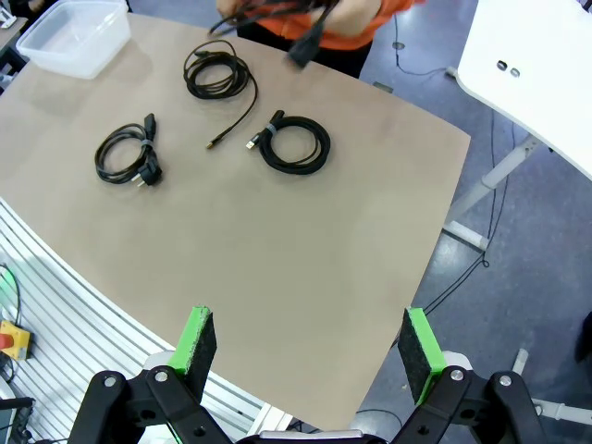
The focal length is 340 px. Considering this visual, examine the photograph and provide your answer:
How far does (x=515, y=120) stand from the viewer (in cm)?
64.8

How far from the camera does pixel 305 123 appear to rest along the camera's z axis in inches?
22.81

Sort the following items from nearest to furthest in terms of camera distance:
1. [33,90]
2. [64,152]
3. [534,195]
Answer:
[64,152], [33,90], [534,195]

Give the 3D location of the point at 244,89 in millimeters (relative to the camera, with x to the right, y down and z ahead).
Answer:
(-105, -279, 625)

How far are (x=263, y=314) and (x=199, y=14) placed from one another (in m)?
2.29

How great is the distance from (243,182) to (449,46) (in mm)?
2005

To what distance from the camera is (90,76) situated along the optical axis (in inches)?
24.81

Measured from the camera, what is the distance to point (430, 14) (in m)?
1.93

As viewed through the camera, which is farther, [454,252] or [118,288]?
[454,252]

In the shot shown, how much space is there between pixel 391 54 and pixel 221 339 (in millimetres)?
1927

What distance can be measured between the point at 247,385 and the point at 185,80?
59.4 centimetres

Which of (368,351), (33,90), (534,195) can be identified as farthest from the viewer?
(534,195)

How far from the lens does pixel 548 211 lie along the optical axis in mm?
1476

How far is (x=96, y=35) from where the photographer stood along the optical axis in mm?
561

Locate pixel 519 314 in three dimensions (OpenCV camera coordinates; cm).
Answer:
(106.0, 40.1, 133.0)

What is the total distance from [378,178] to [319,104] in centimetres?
18.4

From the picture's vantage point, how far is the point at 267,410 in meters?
0.58

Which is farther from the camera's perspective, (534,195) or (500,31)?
(534,195)

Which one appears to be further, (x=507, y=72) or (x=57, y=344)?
(x=507, y=72)

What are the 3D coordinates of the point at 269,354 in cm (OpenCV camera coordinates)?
(-4.1, 18.6, 47.8)

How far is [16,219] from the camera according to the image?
0.70 metres

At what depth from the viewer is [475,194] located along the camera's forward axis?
1.11 meters

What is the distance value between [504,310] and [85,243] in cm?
161.7
